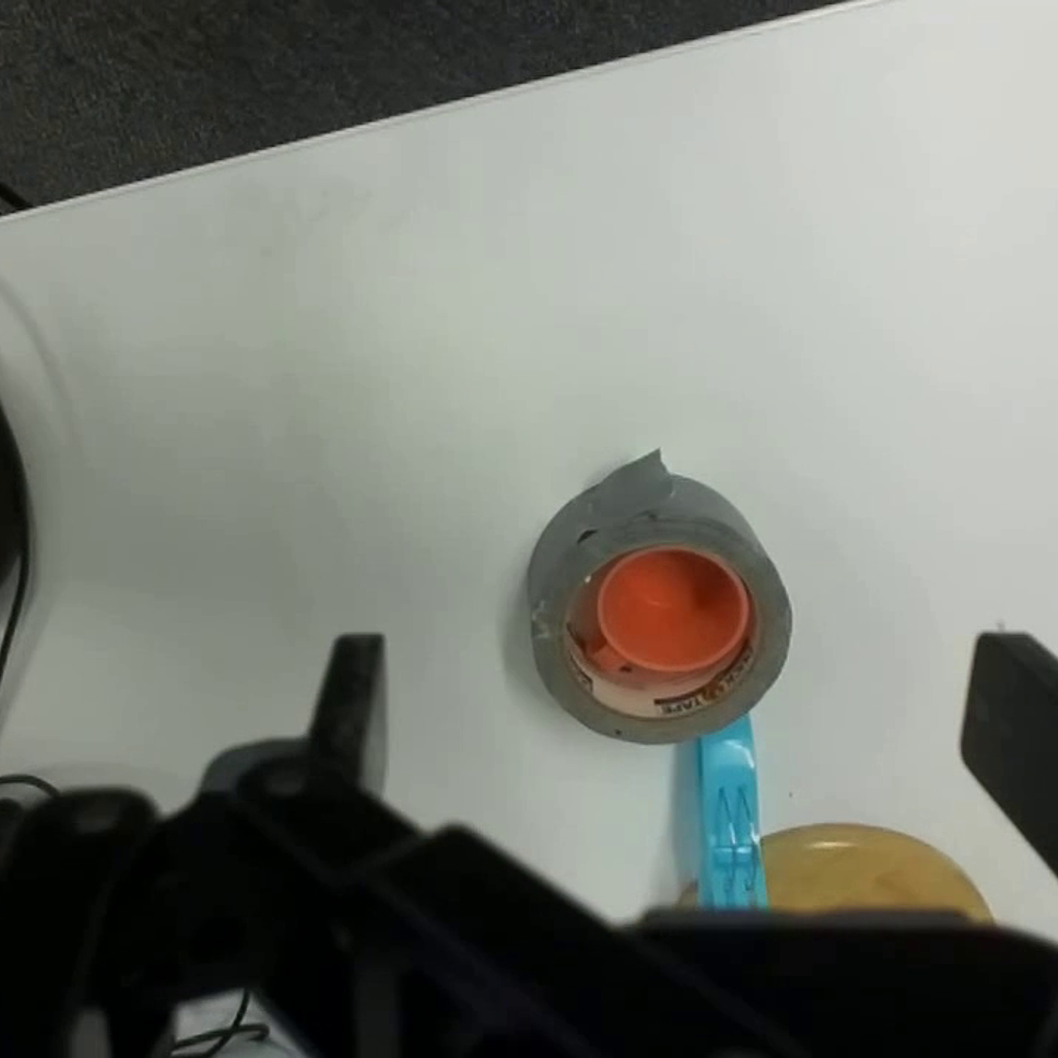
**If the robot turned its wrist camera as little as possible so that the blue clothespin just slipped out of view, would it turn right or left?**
left

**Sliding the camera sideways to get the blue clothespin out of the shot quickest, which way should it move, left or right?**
left

